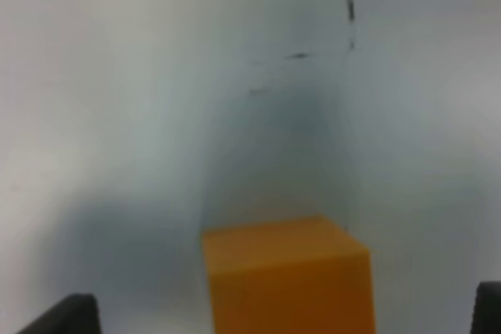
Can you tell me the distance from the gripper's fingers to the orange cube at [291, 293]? 1 centimetre
